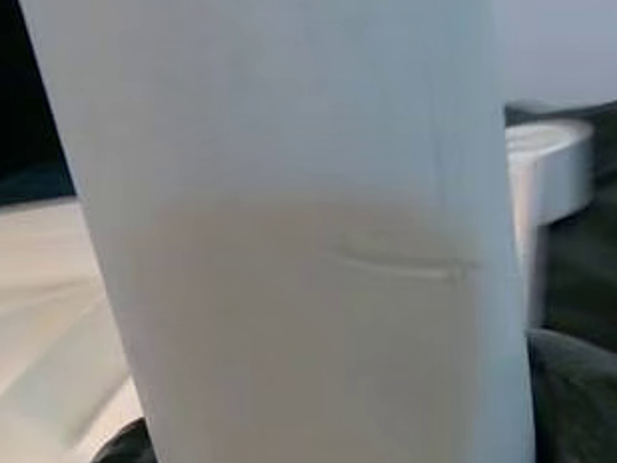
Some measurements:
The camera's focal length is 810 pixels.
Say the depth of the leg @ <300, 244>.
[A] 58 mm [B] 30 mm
A
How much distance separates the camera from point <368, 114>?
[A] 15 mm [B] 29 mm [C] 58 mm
C
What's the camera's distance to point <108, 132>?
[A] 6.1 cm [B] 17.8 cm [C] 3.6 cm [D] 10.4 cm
A
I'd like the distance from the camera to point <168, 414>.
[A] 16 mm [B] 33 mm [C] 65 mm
C
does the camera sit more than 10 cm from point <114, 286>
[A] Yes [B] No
B
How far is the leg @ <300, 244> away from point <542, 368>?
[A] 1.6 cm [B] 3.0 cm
B
